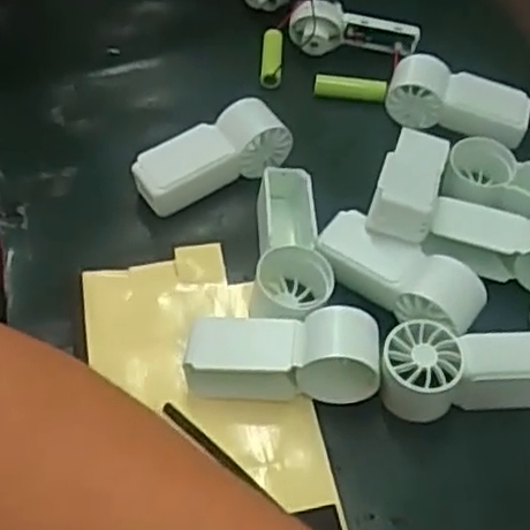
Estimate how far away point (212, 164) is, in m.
0.453
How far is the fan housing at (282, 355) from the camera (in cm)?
37.5
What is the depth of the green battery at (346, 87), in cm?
54.5
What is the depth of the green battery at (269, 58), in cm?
55.1
